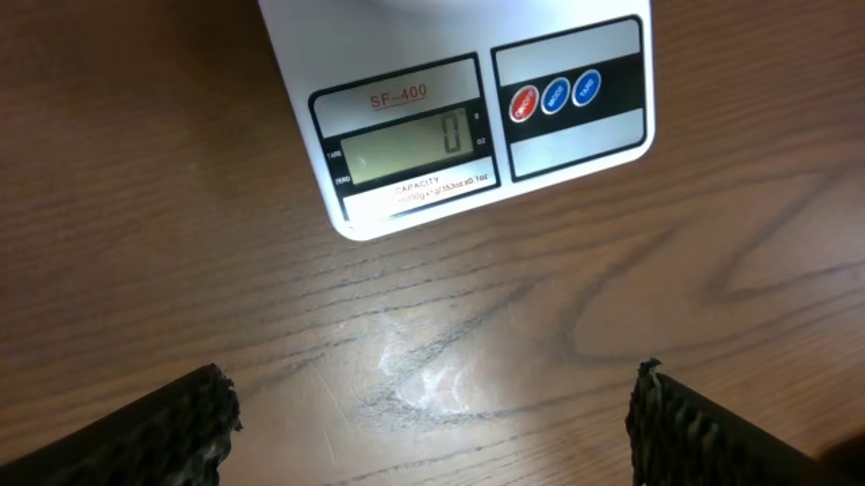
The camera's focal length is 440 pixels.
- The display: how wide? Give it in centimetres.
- 1.7 cm
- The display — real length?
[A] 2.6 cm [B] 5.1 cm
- B
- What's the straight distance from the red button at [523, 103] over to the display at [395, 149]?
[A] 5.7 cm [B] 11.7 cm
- A
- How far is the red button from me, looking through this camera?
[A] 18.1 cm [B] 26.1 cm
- A
